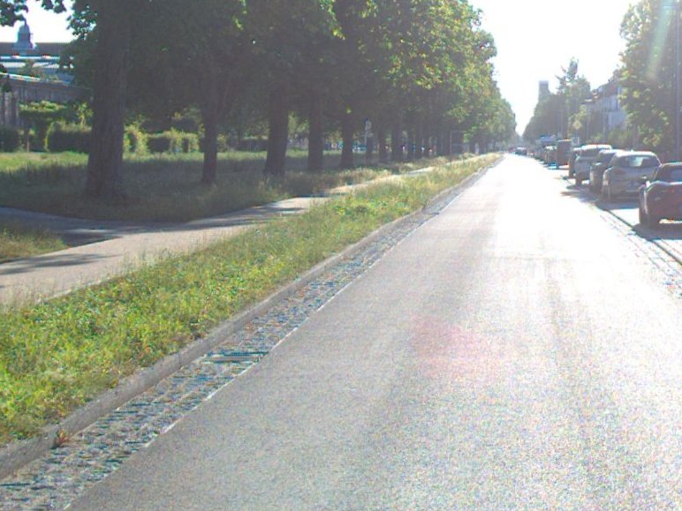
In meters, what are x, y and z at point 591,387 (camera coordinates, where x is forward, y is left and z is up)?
(9.51, -1.67, -0.85)

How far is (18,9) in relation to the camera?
30.6m

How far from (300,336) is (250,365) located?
5.23 feet

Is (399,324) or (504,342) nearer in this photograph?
(504,342)

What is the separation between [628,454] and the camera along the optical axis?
24.4ft

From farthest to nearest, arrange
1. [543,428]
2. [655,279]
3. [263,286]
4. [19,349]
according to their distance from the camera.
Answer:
[655,279], [263,286], [19,349], [543,428]

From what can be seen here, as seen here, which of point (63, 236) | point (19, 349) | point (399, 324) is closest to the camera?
point (19, 349)

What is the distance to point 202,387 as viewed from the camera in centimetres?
1007

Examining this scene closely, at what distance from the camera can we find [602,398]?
898 cm

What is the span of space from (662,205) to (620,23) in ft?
154

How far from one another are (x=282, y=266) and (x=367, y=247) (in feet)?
17.0

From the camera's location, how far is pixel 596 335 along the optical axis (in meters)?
12.1

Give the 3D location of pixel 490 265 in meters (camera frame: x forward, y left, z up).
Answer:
(18.74, -1.96, -0.13)

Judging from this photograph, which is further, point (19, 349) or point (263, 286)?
point (263, 286)

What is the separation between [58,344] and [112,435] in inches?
78.8

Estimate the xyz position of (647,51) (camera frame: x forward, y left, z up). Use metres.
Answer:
(70.15, -15.36, 9.73)

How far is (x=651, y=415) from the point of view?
8.43 m

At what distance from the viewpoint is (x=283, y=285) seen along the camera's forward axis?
15945 mm

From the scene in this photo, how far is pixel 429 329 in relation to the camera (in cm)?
1270

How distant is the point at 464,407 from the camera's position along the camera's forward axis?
28.8ft

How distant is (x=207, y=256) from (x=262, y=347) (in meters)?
6.99

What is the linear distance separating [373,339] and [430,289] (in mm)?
3868

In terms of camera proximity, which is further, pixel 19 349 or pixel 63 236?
pixel 63 236
